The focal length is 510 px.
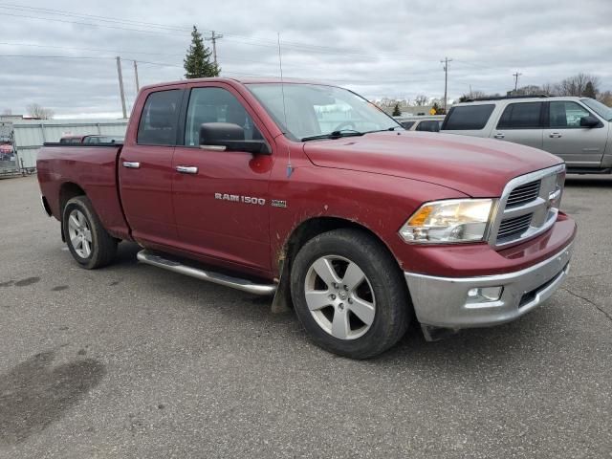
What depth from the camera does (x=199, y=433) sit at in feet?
8.66

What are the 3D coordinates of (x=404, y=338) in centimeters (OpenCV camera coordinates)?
(69, 77, 360)

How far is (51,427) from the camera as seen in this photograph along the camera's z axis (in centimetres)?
275

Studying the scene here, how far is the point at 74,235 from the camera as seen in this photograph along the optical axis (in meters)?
5.73

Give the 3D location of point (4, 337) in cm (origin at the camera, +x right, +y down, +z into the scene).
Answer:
(-232, 83, 392)

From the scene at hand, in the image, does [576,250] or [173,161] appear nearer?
[173,161]

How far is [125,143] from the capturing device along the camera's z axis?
4.75 m

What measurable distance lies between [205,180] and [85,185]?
1991 millimetres

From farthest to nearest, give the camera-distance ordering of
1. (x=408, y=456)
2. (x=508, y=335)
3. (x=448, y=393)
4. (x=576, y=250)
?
(x=576, y=250) → (x=508, y=335) → (x=448, y=393) → (x=408, y=456)

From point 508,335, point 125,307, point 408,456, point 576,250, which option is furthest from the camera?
point 576,250

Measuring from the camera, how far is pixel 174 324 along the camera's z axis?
402cm

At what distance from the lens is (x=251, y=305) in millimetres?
4359

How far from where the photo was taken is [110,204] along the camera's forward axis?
499cm

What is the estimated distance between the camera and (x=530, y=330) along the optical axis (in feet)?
11.8

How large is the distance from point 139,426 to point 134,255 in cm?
373

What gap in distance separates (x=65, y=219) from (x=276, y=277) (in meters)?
3.28

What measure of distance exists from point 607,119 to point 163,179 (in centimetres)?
957

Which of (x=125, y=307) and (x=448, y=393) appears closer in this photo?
(x=448, y=393)

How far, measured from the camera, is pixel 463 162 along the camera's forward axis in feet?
9.73

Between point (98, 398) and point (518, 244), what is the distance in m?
2.64

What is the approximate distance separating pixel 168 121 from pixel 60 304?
1901mm

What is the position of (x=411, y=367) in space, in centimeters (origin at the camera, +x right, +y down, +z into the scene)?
(66, 86, 319)

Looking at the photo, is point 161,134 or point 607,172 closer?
point 161,134
